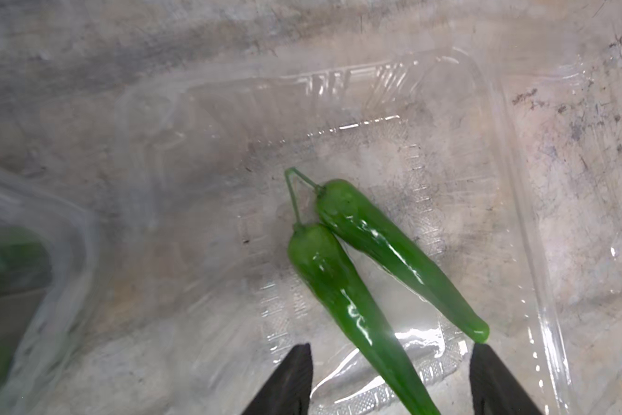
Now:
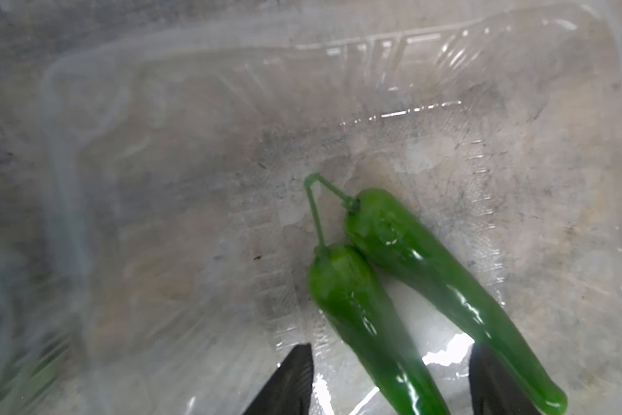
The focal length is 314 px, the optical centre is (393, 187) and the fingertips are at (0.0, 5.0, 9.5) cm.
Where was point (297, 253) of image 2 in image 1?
[277, 237]
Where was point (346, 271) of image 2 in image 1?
[318, 239]
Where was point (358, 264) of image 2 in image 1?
[327, 235]
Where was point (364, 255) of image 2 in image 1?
[331, 229]
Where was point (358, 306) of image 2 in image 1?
[329, 266]
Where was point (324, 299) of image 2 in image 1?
[302, 264]
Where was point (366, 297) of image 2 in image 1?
[334, 261]
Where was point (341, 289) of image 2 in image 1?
[315, 255]
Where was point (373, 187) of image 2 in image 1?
[336, 178]
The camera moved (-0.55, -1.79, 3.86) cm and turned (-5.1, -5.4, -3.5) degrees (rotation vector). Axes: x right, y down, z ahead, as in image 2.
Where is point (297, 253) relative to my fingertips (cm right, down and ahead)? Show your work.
In image 1: (277, 237)
Lens distortion: small
Without the rotation = (277, 237) rotated by (5.1, 5.4, 3.5) degrees = (309, 202)
Shift in y = 202 − 253 = -51 px
Pixels from centre = 202 − 187 = 15 px
Depth = (focal length × move down − pixels from centre × move ahead) ÷ shift = (314 × (-1.79) − 15 × 3.86) ÷ (-51) = (-562.06 − 57.9) ÷ (-51) = -619.96 ÷ (-51) = 12.2 cm
Right of the camera ≈ -3.7 cm
Down from the camera ≈ 2.4 cm
From the fingertips = (right, down, depth) − fingertips = (-3.7, 2.4, 12.2) − (0.0, 5.0, 9.5) = (-3.7, -2.6, 2.7) cm
Between the fingers? no
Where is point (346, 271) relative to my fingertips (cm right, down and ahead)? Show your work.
In image 1: (318, 239)
Lens distortion: small
Without the rotation = (318, 239) rotated by (5.1, 5.4, 3.5) degrees = (347, 206)
Shift in y = 206 − 271 = -65 px
Pixels from centre = 206 − 187 = 19 px
Depth = (focal length × move down − pixels from centre × move ahead) ÷ shift = (314 × (-1.79) − 19 × 3.86) ÷ (-65) = (-562.06 − 73.34) ÷ (-65) = -635.4 ÷ (-65) = 9.8 cm
Right of the camera = (x − centre x) × depth ÷ focal length = (346 − 393) × 9.8 ÷ 314 = -1.5 cm
Down from the camera = (y − centre y) × depth ÷ focal length = (271 − 187) × 9.8 ÷ 314 = 2.6 cm
From the fingertips = (right, down, depth) − fingertips = (-1.5, 2.6, 9.8) − (0.0, 5.0, 9.5) = (-1.5, -2.4, 0.3) cm
Between the fingers? no
